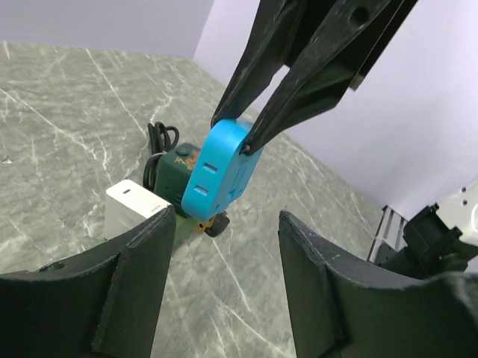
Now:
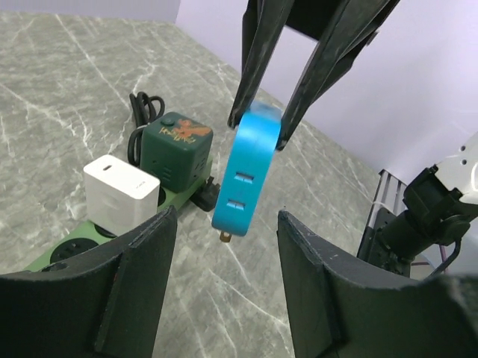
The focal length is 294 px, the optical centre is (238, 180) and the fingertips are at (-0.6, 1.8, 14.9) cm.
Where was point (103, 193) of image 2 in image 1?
[121, 214]
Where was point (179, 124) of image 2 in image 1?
[193, 154]
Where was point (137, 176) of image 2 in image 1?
[153, 200]
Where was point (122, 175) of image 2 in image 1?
[139, 199]
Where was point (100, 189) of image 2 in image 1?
[118, 210]
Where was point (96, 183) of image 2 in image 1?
[116, 205]
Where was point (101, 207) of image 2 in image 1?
[117, 227]
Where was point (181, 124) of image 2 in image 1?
[195, 154]
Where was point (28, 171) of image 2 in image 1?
[52, 190]
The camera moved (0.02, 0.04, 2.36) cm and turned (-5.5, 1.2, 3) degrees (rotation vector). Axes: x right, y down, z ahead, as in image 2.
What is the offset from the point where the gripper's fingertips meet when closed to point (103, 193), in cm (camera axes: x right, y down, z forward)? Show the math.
Match in image 1: (121, 214)
Lens distortion: small
With the camera's turn undone = (121, 214) rotated by (5.5, -1.2, -3) degrees = (116, 192)
Parallax in x = 116 - 103 = 13 px
Pixels from centre = 116 - 238 = -122 px
Depth = (focal length * move right - pixels from centre * move ahead) / parallax = (294 * 0.02 - (-122) * 2.36) / 13 = (5.88 - (-287.92)) / 13 = 293.8 / 13 = 22.6 cm
Right of the camera = (x - centre x) * depth / focal length = (103 - 238) * 22.6 / 294 = -10.4 cm
Down from the camera = (y - centre y) * depth / focal length = (193 - 180) * 22.6 / 294 = 1.0 cm
Offset = (right, down, depth) - fingertips = (-10.4, 1.0, 22.6) - (-0.6, 1.8, 14.9) = (-9.8, -0.8, 7.7) cm
Would closing now pinch that exact spot? no
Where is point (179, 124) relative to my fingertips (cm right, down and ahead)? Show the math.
Match in image 1: (193, 154)
Lens distortion: small
With the camera's turn undone = (193, 154) rotated by (5.5, -1.2, -3) degrees = (184, 128)
Parallax in x = 184 - 179 = 5 px, too small to triangulate
Estimated depth ~ 30.0 cm
Right of the camera = (x - centre x) * depth / focal length = (179 - 238) * 30.0 / 294 = -6.0 cm
Down from the camera = (y - centre y) * depth / focal length = (124 - 180) * 30.0 / 294 = -5.7 cm
Offset = (right, down, depth) - fingertips = (-6.0, -5.7, 30.0) - (-0.6, 1.8, 14.9) = (-5.4, -7.5, 15.1) cm
Would closing now pinch that exact spot? no
